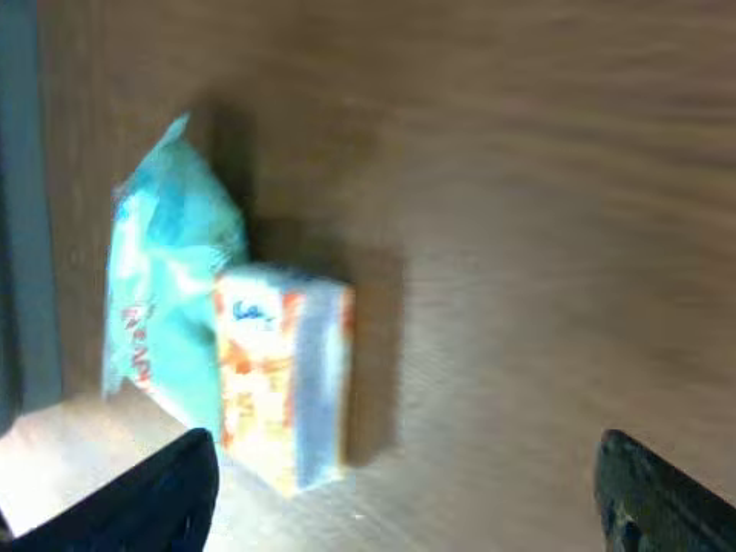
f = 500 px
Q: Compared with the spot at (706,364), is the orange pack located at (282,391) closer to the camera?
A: no
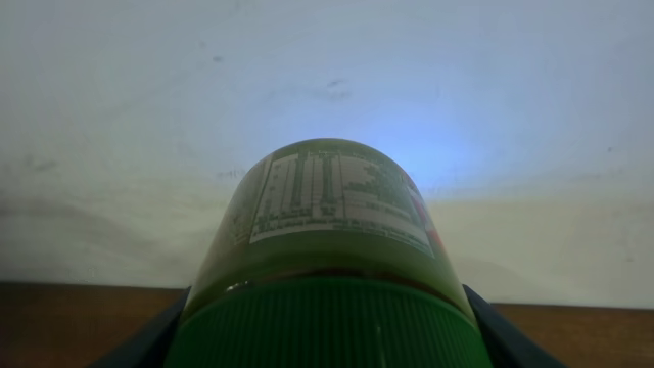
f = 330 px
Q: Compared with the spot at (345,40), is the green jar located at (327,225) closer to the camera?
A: yes
